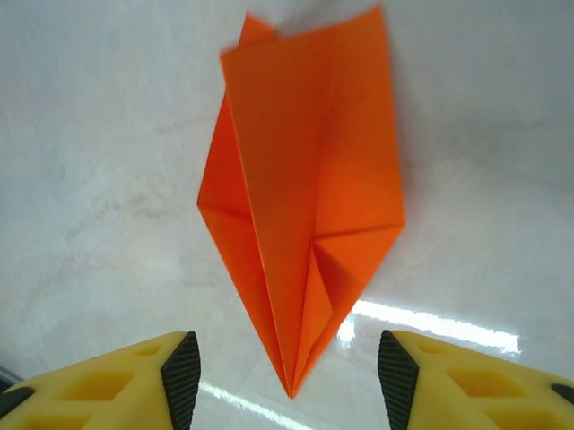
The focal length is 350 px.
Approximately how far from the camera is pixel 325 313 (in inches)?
6.28

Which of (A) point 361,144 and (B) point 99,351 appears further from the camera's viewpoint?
(B) point 99,351

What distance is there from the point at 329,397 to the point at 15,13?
0.348 meters

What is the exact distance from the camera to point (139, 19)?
21.1cm

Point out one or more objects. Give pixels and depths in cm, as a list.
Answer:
- paper plane (304, 197): 16.3 cm

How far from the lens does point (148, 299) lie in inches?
9.95

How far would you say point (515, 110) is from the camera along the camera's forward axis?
0.135 metres

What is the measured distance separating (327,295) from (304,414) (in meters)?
0.093

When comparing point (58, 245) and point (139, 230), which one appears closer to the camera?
point (139, 230)

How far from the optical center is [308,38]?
14.2 cm

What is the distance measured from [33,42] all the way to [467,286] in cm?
32.9

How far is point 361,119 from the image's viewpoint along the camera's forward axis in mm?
158

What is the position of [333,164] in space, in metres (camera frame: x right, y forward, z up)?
(0.024, 0.167, 0.025)

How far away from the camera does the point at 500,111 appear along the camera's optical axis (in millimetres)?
138

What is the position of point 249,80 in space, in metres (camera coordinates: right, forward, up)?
(-0.012, 0.124, 0.048)

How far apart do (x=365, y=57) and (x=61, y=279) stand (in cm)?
29.6

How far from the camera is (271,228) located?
15.0 cm

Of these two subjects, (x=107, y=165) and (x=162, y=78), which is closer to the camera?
(x=162, y=78)
